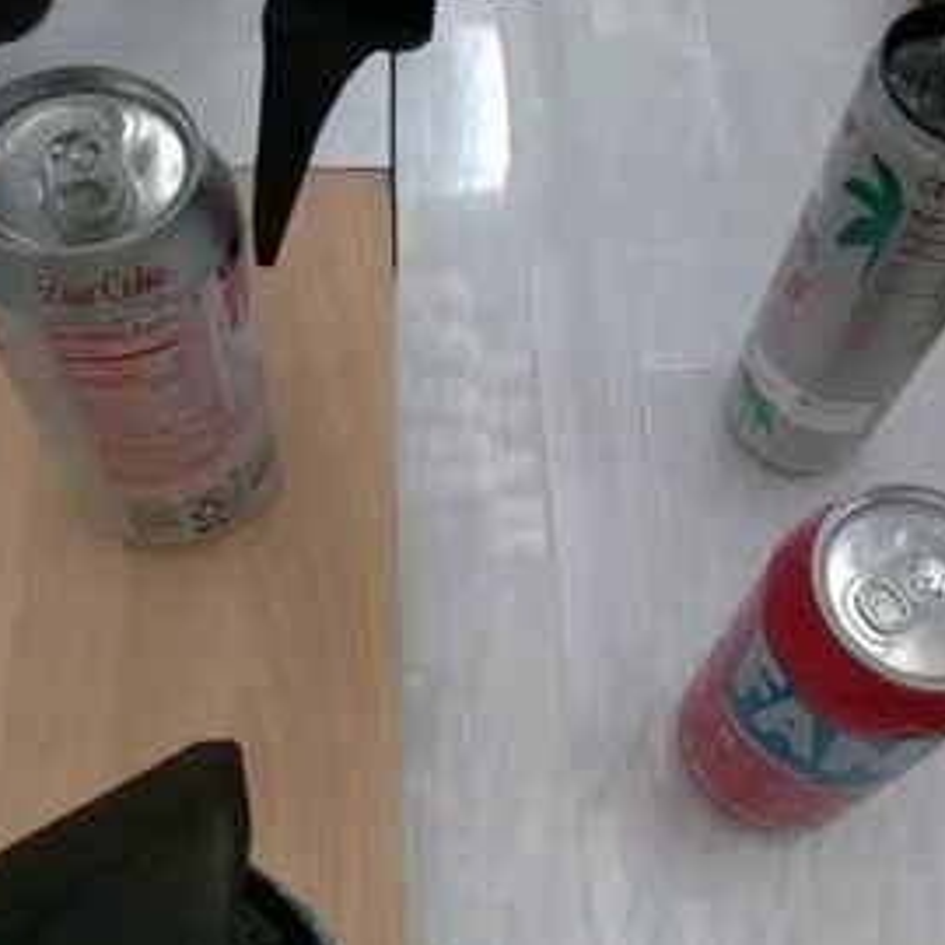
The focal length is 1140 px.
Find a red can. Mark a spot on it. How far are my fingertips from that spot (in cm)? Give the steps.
Where the fingertips would meet: at (629, 808), depth ≈ 10.9 cm
Red can: at (855, 663), depth ≈ 26.2 cm
Forward = object depth − fingertip depth = 26.2 − 10.9 = 15.3 cm
Right of the fingertips ≈ 6.7 cm
Down from the fingertips ≈ -0.7 cm
Total distance = √(forward² + right² + down²) = √(15.3² + 6.7² + (-0.7)²) = 16.7 cm
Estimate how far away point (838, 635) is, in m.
0.264
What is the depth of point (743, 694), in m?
0.304
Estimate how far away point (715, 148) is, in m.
0.493
